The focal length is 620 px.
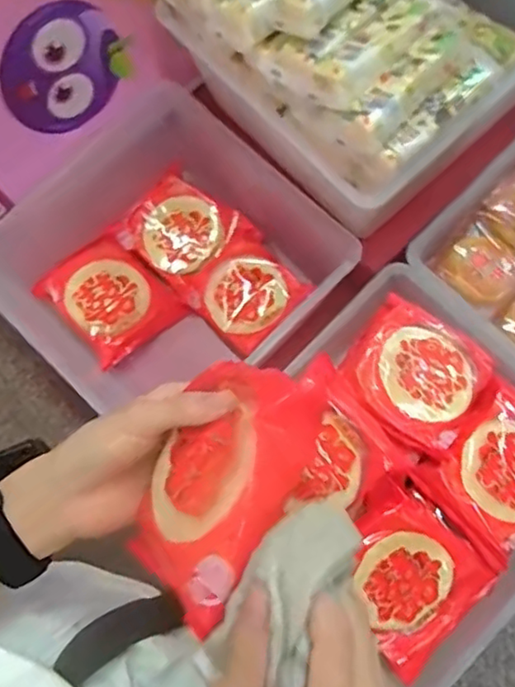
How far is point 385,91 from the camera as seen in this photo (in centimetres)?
50.1

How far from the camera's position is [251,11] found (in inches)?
20.60

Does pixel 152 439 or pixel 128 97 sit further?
pixel 128 97

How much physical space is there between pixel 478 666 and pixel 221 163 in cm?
115.9

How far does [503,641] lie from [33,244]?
3.984ft

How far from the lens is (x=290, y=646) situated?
0.866 feet

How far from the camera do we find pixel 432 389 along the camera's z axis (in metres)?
0.559

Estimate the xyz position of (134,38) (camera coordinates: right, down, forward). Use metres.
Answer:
(-0.121, -0.304, 0.641)

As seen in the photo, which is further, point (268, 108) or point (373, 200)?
point (268, 108)

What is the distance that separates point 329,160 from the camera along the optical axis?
537 mm

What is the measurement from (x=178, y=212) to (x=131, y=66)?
6.77 inches

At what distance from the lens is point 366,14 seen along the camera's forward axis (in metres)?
0.544

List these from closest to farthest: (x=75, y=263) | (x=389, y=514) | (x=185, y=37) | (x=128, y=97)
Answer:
1. (x=389, y=514)
2. (x=185, y=37)
3. (x=128, y=97)
4. (x=75, y=263)

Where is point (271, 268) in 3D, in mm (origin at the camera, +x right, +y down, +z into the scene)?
(18, -86, 724)

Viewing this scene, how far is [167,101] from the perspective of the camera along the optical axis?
71.7cm

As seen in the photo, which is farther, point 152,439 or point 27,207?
point 27,207

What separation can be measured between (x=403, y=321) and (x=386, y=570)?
228mm

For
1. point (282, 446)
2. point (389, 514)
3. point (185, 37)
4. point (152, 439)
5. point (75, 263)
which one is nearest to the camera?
point (282, 446)

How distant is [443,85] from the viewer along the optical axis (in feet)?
1.723

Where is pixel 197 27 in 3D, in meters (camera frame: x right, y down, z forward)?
(-0.052, -0.284, 0.574)

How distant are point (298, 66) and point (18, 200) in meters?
0.331

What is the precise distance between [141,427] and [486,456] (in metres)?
0.338

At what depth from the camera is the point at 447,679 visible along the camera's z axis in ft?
1.664
